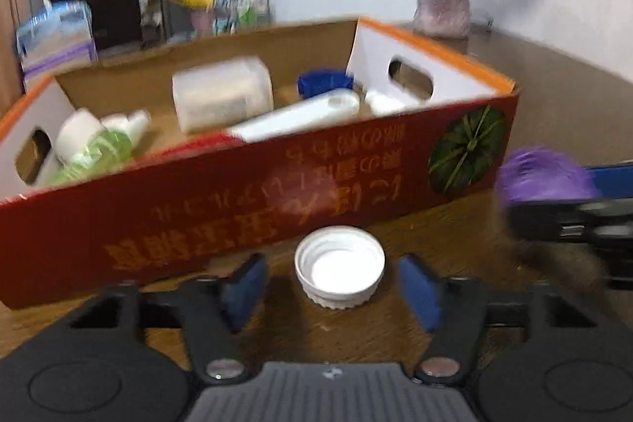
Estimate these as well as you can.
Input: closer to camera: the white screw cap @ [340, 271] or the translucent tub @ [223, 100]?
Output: The white screw cap.
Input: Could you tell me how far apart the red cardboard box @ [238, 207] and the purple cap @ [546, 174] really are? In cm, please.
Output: 15.8 cm.
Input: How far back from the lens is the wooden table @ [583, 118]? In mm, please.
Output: 339 mm.
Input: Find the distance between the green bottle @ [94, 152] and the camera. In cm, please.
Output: 21.8 cm.
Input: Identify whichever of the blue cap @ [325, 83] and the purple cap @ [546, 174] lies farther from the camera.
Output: The blue cap.
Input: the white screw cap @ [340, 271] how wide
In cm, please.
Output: 4.0 cm.
